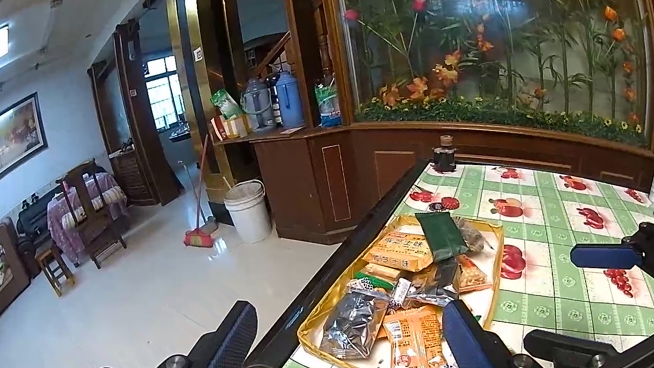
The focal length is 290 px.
Prompt: Which is shorter in length in real life, the white plastic bucket @ (243, 200) or the dark green packet?
Response: The dark green packet.

Prompt: Horizontal direction for moving the white plastic bucket @ (243, 200) to the dark green packet? (left/right)
Response: Right.

Prompt: What depth direction, closer to the camera or farther from it, takes the white plastic bucket @ (243, 200) to the dark green packet?
Response: Closer.

